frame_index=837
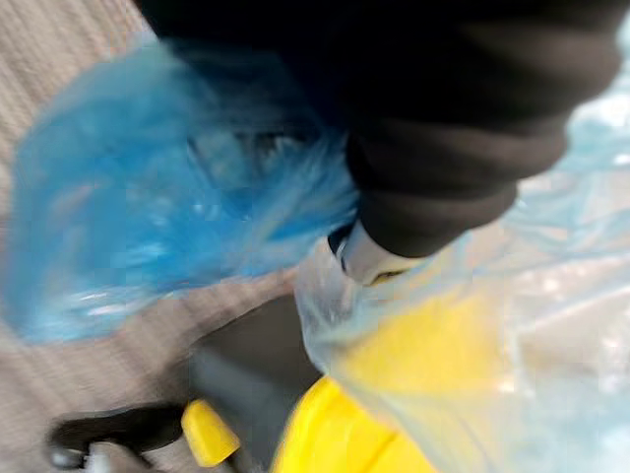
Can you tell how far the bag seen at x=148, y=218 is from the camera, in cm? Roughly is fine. ~9 cm.
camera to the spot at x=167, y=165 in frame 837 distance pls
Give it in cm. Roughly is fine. ~8 cm.
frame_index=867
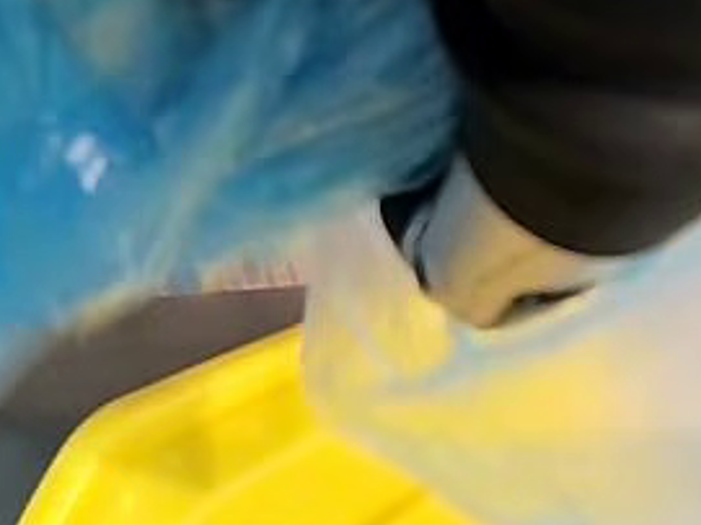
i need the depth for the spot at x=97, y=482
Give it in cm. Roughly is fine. ~20 cm.
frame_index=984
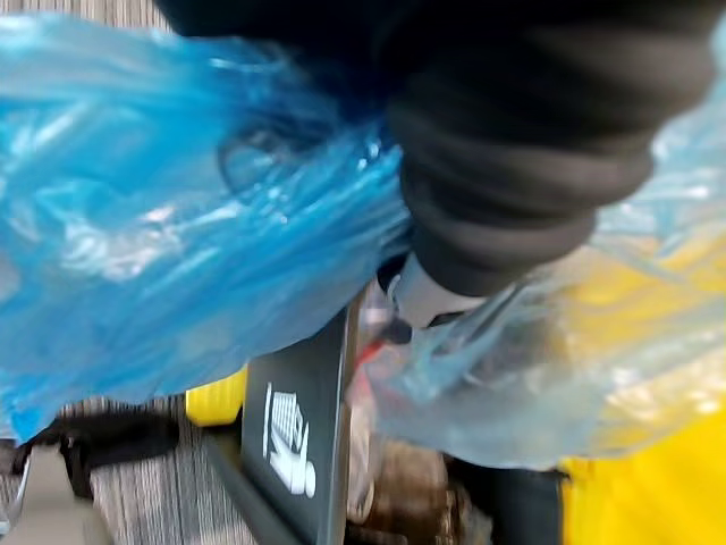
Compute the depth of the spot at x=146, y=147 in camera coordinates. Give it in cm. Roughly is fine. ~8 cm.
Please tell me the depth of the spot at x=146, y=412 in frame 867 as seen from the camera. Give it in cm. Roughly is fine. ~22 cm.
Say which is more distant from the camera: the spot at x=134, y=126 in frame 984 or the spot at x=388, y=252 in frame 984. The spot at x=388, y=252 in frame 984.
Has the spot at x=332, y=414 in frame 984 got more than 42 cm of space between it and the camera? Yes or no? No.
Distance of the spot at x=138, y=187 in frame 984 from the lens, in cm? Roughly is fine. ~8 cm.
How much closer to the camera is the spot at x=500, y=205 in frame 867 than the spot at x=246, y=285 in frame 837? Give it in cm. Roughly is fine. 56 cm.
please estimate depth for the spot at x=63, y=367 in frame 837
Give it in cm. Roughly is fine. ~44 cm.
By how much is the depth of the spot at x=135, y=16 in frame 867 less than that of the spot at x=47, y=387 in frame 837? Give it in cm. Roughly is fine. 34 cm.
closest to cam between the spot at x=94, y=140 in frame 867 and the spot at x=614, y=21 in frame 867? The spot at x=614, y=21 in frame 867.
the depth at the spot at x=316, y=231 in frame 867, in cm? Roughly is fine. ~10 cm.
